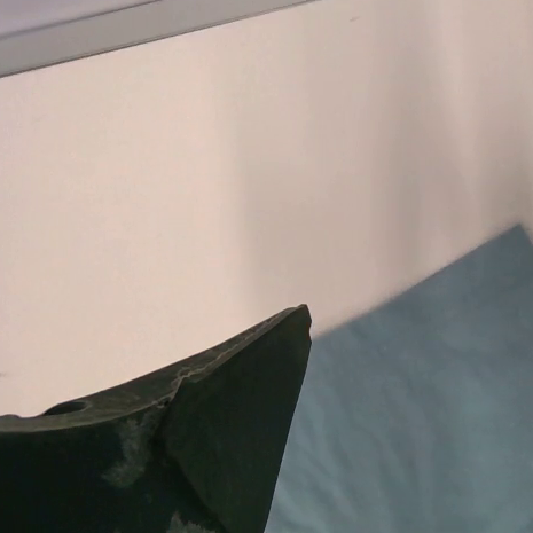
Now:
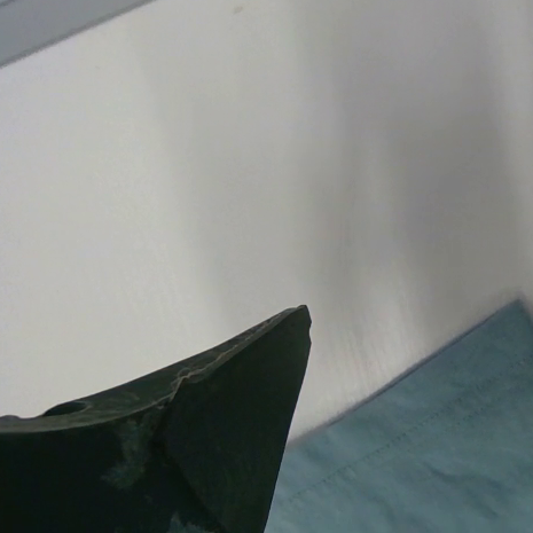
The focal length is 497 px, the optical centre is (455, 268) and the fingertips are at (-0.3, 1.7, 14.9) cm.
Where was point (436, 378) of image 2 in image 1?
[458, 275]
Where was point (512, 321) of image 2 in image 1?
[514, 238]
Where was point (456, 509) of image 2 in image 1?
[459, 375]
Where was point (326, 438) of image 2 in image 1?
[370, 319]
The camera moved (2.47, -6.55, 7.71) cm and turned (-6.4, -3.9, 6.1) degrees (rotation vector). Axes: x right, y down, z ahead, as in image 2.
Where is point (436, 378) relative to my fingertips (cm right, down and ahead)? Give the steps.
In image 1: (458, 275)
Lens distortion: small
Without the rotation = (458, 275) rotated by (6.4, 3.9, -6.1) degrees = (490, 217)
Disparity in y = 217 - 378 = -161 px
Pixels from centre = 217 - 268 = -51 px
Depth = (focal length · move down - pixels from centre · move ahead) / disparity = (497 · (-6.55) - (-51) · 7.71) / (-161) = (-3255.35 - (-393.21)) / (-161) = -2862.14 / (-161) = 17.8 cm
Right of the camera = (x - centre x) · depth / focal length = (436 - 455) · 17.8 / 497 = -0.7 cm
Down from the camera = (y - centre y) · depth / focal length = (378 - 268) · 17.8 / 497 = 3.9 cm
Offset = (right, down, depth) - fingertips = (-0.7, 3.9, 17.8) - (-0.3, 1.7, 14.9) = (-0.4, 2.2, 2.9) cm
Would closing now pinch that exact spot? no
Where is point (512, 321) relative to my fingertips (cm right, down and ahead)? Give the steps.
In image 1: (514, 238)
Lens distortion: small
Without the rotation = (514, 238) rotated by (6.4, 3.9, -6.1) degrees = (543, 173)
Disparity in y = 173 - 321 = -148 px
Pixels from centre = 173 - 268 = -95 px
Depth = (focal length · move down - pixels from centre · move ahead) / disparity = (497 · (-6.55) - (-95) · 7.71) / (-148) = (-3255.35 - (-732.45)) / (-148) = -2522.9 / (-148) = 17.0 cm
Right of the camera = (x - centre x) · depth / focal length = (512 - 455) · 17.0 / 497 = 1.9 cm
Down from the camera = (y - centre y) · depth / focal length = (321 - 268) · 17.0 / 497 = 1.8 cm
Offset = (right, down, depth) - fingertips = (1.9, 1.8, 17.0) - (-0.3, 1.7, 14.9) = (2.2, 0.1, 2.1) cm
Would closing now pinch that exact spot? maybe
